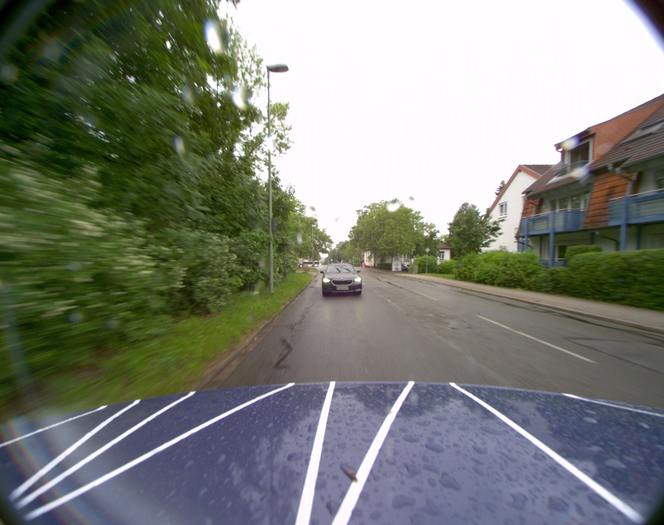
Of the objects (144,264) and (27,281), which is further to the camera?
(144,264)

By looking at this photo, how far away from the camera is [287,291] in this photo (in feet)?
36.7

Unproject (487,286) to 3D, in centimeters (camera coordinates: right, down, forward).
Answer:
(991, 136, 1503)

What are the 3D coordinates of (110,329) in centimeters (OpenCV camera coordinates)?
(-319, 92, 334)

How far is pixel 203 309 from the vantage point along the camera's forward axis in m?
5.36

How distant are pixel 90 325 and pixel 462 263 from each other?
793 inches

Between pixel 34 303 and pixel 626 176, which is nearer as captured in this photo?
pixel 34 303

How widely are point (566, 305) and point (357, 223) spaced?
44964 mm

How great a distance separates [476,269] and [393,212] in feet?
87.0

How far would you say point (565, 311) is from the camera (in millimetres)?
7705

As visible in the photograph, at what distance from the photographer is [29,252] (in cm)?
206

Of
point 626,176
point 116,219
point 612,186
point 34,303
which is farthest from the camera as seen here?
point 612,186

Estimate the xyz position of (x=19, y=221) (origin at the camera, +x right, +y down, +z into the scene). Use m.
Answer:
(-3.36, -0.46, 2.50)

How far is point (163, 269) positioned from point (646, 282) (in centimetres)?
1330

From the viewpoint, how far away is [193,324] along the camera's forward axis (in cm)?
529

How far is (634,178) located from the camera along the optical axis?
1068 centimetres

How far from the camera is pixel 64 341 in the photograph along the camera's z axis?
2.41 m

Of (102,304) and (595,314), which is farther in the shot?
(595,314)

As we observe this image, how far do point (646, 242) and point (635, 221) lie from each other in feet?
6.75

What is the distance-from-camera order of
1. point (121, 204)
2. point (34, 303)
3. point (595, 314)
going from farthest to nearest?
point (595, 314) → point (121, 204) → point (34, 303)

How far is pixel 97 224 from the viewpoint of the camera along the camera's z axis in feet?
12.0

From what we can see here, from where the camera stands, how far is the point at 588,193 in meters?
13.0

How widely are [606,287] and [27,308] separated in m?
13.7
